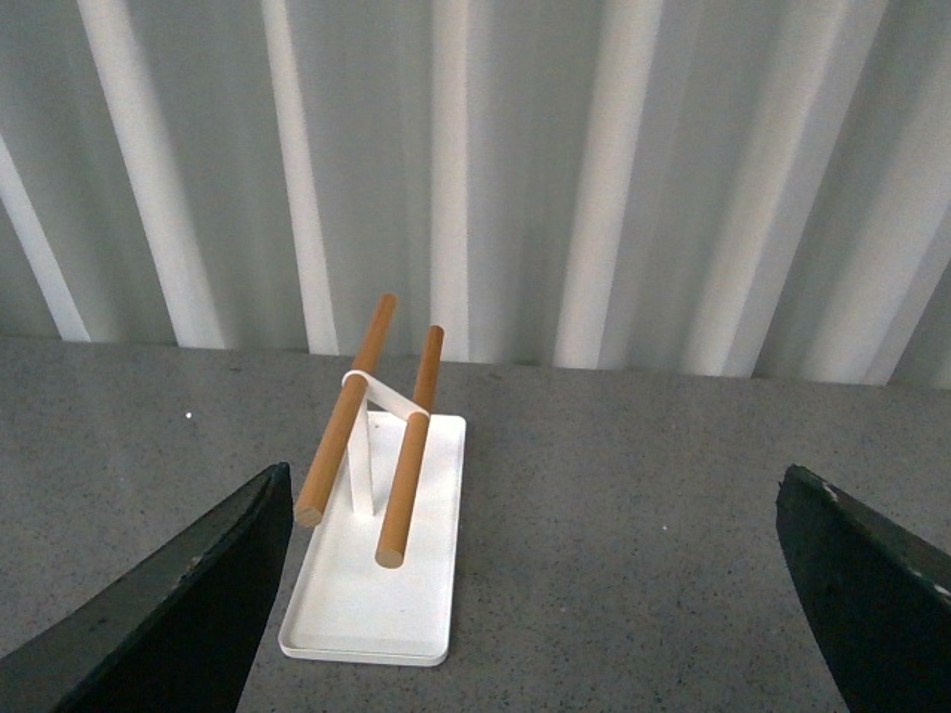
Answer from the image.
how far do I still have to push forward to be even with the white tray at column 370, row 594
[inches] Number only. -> 7.8
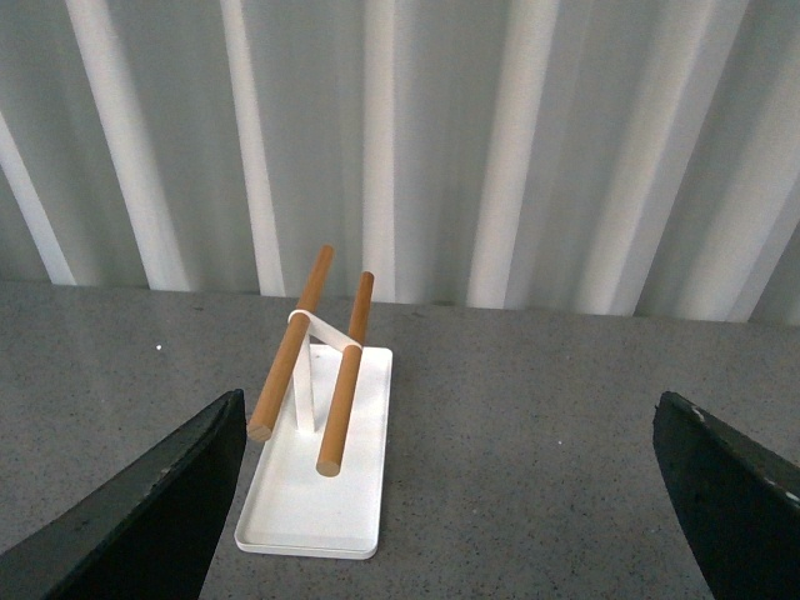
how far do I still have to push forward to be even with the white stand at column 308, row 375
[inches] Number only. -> 10.5
